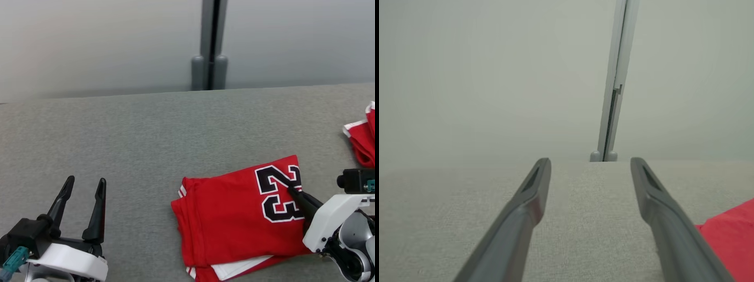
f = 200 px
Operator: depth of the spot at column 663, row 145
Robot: 80.9 cm
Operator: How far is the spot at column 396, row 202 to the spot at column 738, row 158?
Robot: 123.4 cm
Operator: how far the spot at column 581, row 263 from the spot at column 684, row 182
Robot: 28.3 cm
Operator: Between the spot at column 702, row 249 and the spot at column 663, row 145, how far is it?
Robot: 84.6 cm
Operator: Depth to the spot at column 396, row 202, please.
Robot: 33.4 cm
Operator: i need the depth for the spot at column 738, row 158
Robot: 86.9 cm
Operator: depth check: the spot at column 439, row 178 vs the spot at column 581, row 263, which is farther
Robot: the spot at column 439, row 178
